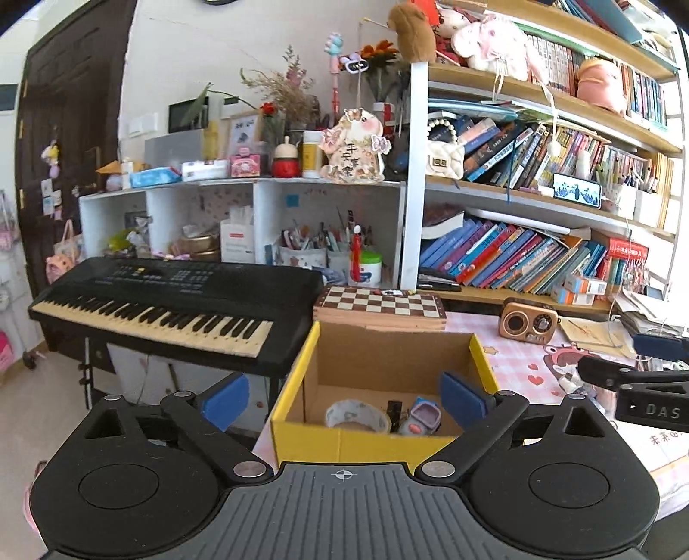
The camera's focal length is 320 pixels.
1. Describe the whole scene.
A robot's black grippers with blue pads are at an open yellow-edged cardboard box holding a roll of tape and a few small items. A black electronic keyboard stands to the left, and a checkered board and a brown retro radio sit behind the box. Shelves packed with books, soft toys and stationery fill the background.
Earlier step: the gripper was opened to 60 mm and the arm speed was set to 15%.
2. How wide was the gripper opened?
The gripper was opened to 60 mm.
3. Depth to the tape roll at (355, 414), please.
About 0.413m
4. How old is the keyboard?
I can't tell the keyboard's age from the photo.
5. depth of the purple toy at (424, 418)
About 0.382m
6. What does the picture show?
It shows a robot's grippers at an open box on a pink checked table, in a room with a keyboard and full bookshelves.
